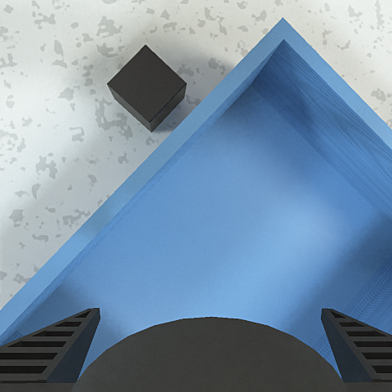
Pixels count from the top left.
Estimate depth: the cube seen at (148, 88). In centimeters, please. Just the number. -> 22.0
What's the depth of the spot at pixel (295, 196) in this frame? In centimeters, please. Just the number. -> 25.7
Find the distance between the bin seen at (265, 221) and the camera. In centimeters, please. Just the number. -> 25.5
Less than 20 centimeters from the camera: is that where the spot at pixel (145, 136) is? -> no
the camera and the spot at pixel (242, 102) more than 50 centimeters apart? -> no
